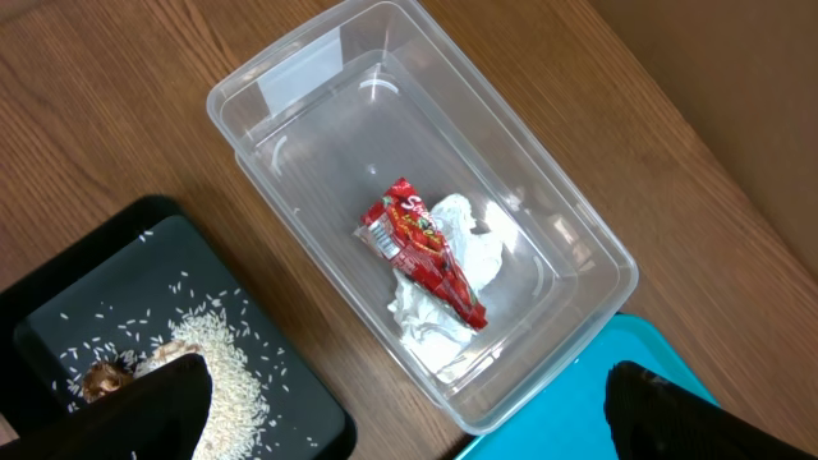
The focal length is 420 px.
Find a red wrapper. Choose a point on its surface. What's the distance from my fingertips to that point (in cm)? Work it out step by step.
Where the fingertips would meet: pixel (407, 378), depth ~ 9.5 cm
Red wrapper: pixel (399, 230), depth ~ 33.7 cm
Ahead = object depth - fingertip depth = 33.7 - 9.5 = 24.2 cm
Right of the fingertips ~ -0.9 cm
Down from the fingertips ~ -3.4 cm
Total distance = sqrt(ahead**2 + right**2 + down**2) = sqrt(24.2**2 + (-0.9)**2 + (-3.4)**2) = 24.5 cm
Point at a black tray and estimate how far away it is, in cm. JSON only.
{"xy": [109, 279], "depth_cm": 35.7}
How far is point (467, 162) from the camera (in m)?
0.424
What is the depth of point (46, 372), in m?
0.340
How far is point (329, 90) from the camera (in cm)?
40.7
